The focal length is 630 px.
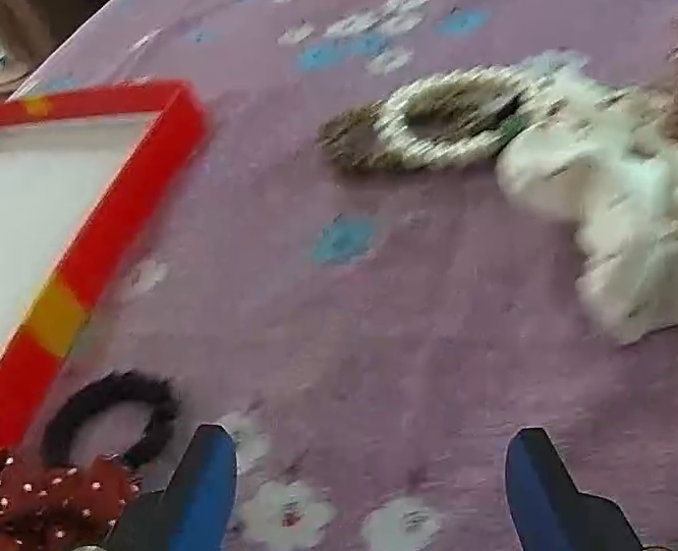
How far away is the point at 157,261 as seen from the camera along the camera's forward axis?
0.857 ft

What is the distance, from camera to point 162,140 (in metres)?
0.286

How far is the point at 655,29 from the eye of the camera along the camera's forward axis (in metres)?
0.253

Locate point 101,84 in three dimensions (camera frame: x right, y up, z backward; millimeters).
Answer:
(-169, 135, -407)

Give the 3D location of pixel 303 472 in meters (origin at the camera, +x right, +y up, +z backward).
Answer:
(-0.011, -0.058, -0.180)

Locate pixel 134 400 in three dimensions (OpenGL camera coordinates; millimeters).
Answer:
(-75, -46, -218)

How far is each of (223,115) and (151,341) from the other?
0.455 ft

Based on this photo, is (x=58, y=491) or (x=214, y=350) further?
(x=214, y=350)

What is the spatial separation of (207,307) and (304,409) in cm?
6.5

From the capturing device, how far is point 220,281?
24.1cm

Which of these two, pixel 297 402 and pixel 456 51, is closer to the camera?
pixel 297 402

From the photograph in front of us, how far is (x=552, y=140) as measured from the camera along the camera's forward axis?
169mm

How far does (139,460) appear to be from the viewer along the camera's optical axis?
7.73 inches

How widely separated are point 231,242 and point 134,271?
0.047 m

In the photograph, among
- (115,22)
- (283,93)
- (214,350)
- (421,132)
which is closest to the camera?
(214,350)

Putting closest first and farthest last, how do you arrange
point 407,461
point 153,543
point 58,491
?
point 153,543 < point 58,491 < point 407,461

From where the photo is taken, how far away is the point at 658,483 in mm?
141

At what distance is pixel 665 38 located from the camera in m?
0.247

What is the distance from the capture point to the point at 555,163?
0.163 meters

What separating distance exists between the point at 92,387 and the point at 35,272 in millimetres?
90

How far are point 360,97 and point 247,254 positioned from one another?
0.098 meters

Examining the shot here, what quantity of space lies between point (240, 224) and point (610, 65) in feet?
0.576

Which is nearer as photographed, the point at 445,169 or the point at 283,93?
the point at 445,169
